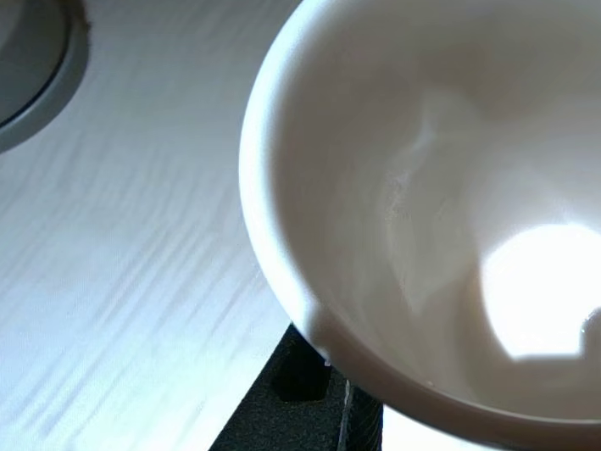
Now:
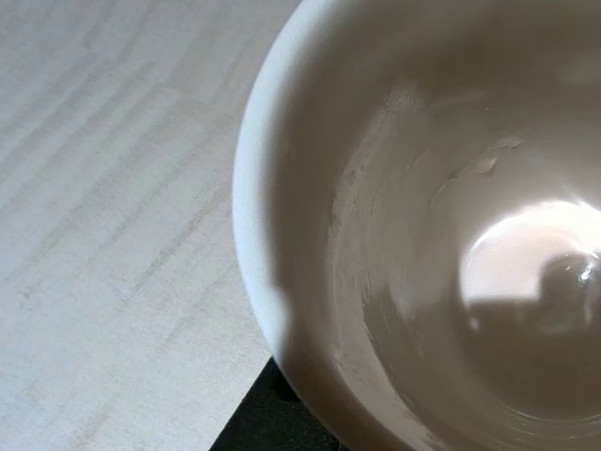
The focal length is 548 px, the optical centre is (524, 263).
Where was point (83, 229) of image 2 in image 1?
[176, 312]
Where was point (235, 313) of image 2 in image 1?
[263, 339]
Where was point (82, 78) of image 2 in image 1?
[162, 235]
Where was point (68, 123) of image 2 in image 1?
[159, 260]
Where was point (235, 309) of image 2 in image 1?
[262, 336]
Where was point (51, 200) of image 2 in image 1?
[156, 301]
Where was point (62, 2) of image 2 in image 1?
[145, 197]
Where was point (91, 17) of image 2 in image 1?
[162, 201]
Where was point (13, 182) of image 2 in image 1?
[135, 296]
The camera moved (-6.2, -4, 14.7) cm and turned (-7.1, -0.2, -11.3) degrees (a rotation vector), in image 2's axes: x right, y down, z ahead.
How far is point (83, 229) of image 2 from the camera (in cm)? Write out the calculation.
Same point in image 1: (176, 312)
Lens distortion: too large to triangulate
Depth ~ 16.8 cm
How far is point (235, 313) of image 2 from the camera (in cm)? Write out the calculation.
Same point in image 1: (263, 339)
Lens distortion: small
Without the rotation = (263, 339) rotated by (7.1, 0.2, 11.3) degrees = (263, 219)
Parallax in y = 219 - 313 = -94 px
Pixels from centre = 219 - 263 = -44 px
Depth = (focal length * move down - pixels from centre * move ahead) / parallax = (548 * (-4) - (-44) * 14.7) / (-94) = (-2192 - (-646.8)) / (-94) = -1545.2 / (-94) = 16.4 cm
